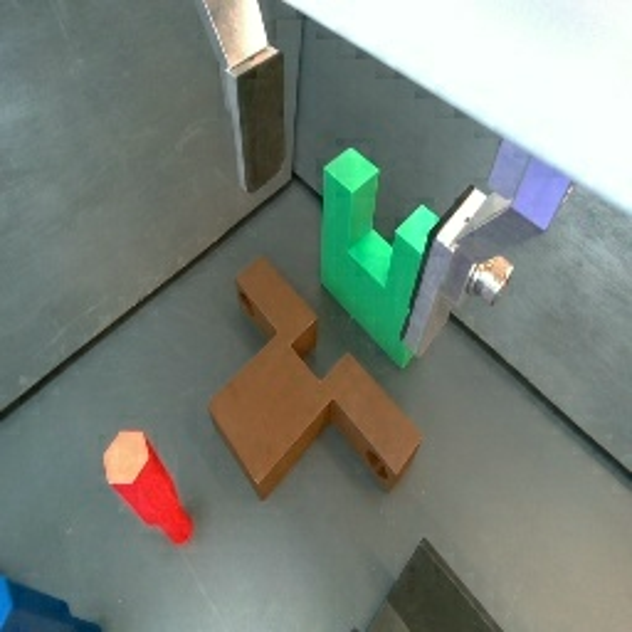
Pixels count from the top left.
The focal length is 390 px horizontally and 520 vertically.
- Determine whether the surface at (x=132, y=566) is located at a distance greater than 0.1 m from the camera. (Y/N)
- Y
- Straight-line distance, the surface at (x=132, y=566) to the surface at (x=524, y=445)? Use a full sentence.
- The real-world distance between the surface at (x=132, y=566) and the surface at (x=524, y=445) is approximately 0.29 m.
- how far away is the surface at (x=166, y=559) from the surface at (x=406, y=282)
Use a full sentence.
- The surface at (x=406, y=282) and the surface at (x=166, y=559) sit about 0.22 m from each other.
